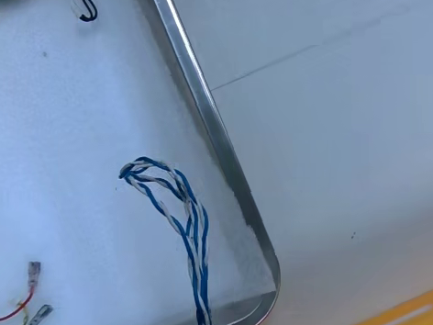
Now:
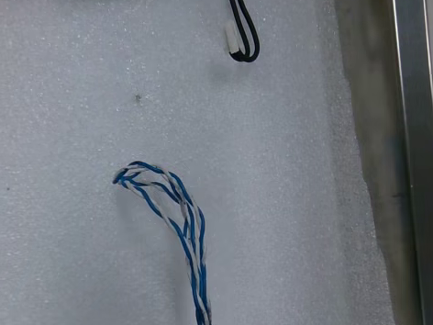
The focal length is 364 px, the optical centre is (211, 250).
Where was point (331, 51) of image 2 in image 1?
[137, 4]
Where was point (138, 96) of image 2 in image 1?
[44, 53]
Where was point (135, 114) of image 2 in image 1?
[44, 61]
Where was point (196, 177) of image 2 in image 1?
[82, 86]
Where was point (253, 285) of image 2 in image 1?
[126, 137]
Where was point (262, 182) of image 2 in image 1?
[117, 81]
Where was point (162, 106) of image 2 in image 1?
[56, 54]
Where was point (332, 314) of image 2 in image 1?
[176, 147]
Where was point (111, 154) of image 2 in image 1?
[37, 84]
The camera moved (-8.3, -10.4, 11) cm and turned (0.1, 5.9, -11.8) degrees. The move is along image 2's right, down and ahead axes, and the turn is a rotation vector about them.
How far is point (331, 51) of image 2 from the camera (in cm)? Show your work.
Same point in image 1: (137, 4)
Lens distortion: small
Without the rotation = (137, 4) rotated by (-0.1, -5.9, 11.8) degrees = (151, -14)
Parallax in x = 151 - 331 = -180 px
Pixels from centre = 151 - 211 = -60 px
Depth = (focal length · move right - pixels from centre · move ahead) / parallax = (364 · (-8.3) - (-60) · 11) / (-180) = (-3021.2 - (-660)) / (-180) = -2361.2 / (-180) = 13.1 cm
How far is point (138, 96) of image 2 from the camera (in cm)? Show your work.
Same point in image 1: (44, 53)
Lens distortion: small
Without the rotation = (44, 53) rotated by (-0.1, -5.9, 11.8) degrees = (44, 9)
Parallax in x = 44 - 138 = -94 px
Pixels from centre = 44 - 211 = -167 px
Depth = (focal length · move right - pixels from centre · move ahead) / parallax = (364 · (-8.3) - (-167) · 11) / (-94) = (-3021.2 - (-1837)) / (-94) = -1184.2 / (-94) = 12.6 cm
